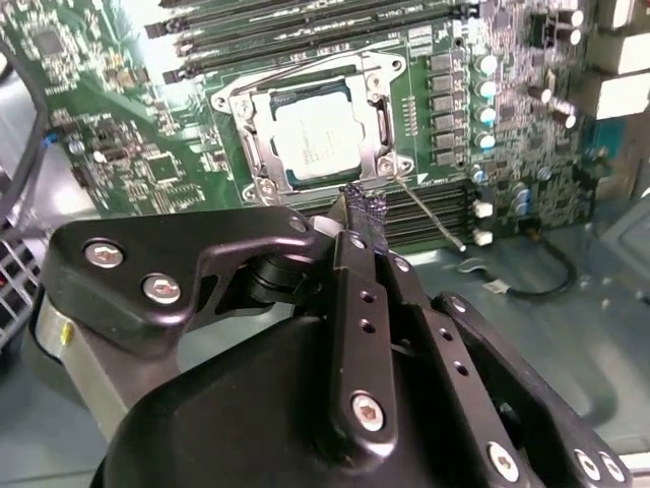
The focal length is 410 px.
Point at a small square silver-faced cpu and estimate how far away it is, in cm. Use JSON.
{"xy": [315, 121], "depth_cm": 21.2}
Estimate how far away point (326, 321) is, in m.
0.087
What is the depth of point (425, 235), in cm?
25.9
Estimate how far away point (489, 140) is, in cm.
22.0
